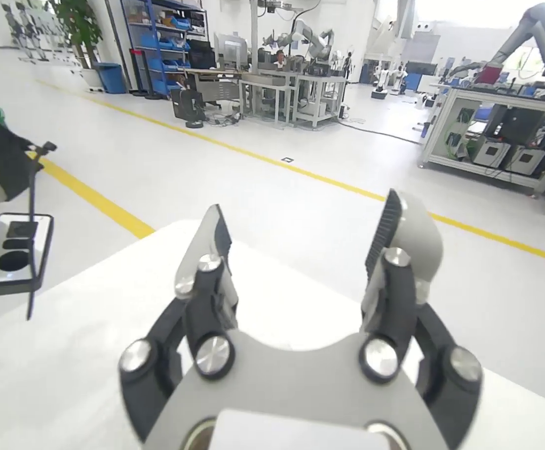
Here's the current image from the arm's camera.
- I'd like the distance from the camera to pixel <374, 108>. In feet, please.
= 16.8
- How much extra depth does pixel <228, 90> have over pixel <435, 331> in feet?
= 12.1
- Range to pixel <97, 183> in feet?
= 6.4
